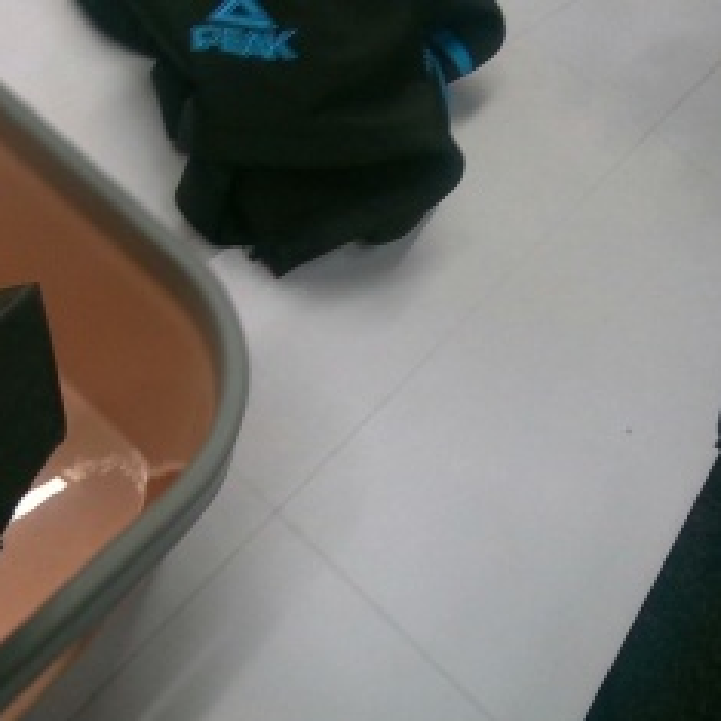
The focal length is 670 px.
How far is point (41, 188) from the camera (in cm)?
14.2
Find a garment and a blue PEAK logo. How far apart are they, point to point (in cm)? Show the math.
Garment: at (302, 84), depth ~ 22.0 cm
Blue PEAK logo: at (237, 32), depth ~ 22.1 cm
Difference across the image ~ 2.8 cm
Depth difference = 22.1 - 22.0 = 0.1 cm
Straight-line distance = sqrt(difference across the image**2 + depth difference**2) = sqrt(2.8**2 + 0.1**2) = 2.8 cm
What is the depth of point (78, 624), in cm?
9.6
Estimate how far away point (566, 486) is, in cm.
22.9
